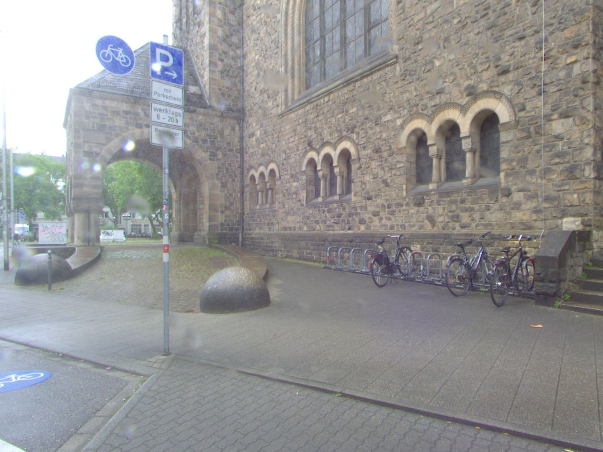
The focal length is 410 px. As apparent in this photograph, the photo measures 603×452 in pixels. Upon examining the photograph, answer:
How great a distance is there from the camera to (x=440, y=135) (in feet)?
33.5

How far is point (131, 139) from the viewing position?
1834 centimetres

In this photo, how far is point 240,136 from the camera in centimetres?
2078

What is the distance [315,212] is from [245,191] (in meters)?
6.64

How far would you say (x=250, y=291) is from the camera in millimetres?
7429

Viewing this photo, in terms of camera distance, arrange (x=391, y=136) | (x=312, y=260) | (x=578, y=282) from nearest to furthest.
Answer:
(x=578, y=282), (x=391, y=136), (x=312, y=260)

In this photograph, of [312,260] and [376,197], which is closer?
[376,197]

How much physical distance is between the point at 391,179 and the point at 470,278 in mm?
4264

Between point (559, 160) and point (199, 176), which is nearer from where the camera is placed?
point (559, 160)

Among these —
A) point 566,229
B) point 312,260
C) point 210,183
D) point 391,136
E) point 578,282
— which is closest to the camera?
point 578,282

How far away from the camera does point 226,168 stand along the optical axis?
66.9ft

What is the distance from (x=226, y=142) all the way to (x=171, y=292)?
12.1m

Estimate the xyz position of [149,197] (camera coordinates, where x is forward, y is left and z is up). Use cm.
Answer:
(6655, 2355, 435)

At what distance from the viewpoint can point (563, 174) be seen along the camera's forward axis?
7374mm

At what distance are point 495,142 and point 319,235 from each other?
7025 millimetres

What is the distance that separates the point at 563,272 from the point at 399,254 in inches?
161

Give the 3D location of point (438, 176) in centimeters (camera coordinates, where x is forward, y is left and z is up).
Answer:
(1025, -347, 121)

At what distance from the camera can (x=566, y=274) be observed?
6333 mm

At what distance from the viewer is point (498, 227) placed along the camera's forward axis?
860 cm

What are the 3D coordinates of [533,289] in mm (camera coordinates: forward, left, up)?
(7441, -4363, -1149)

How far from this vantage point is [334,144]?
13.9 meters

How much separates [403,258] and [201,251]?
10.4 meters
